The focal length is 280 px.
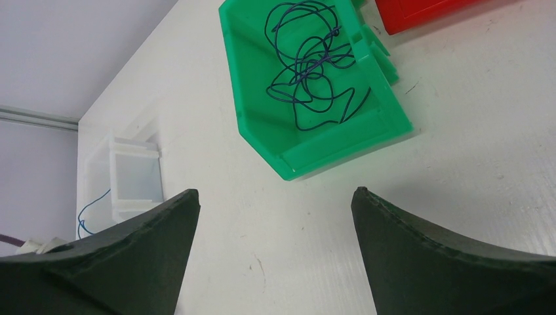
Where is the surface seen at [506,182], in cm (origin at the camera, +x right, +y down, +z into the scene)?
(15.3, 1.5, 18.8)

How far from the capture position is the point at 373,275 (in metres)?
0.12

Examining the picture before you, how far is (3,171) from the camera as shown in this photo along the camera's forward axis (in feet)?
2.24

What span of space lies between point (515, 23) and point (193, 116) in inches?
14.98

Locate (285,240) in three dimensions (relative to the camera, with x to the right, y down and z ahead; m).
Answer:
(0.007, 0.084, 0.296)

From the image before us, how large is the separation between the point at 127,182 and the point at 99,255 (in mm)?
392

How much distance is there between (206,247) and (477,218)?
0.30m

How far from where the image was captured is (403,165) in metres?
0.23

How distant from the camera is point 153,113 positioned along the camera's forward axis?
0.51m

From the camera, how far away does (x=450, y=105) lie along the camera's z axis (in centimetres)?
21.4

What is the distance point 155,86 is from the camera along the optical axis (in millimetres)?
526

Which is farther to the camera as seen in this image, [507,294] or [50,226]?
[50,226]

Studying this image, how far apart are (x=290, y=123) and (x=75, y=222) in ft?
2.46

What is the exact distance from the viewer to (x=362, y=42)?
0.18 metres

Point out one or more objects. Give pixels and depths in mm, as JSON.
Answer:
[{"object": "green bin", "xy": [308, 154], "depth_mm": 242}, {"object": "red bin", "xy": [420, 12], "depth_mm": 206}]

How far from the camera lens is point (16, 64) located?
60.0 centimetres

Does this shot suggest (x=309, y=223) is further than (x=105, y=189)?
No

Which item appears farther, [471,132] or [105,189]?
[105,189]
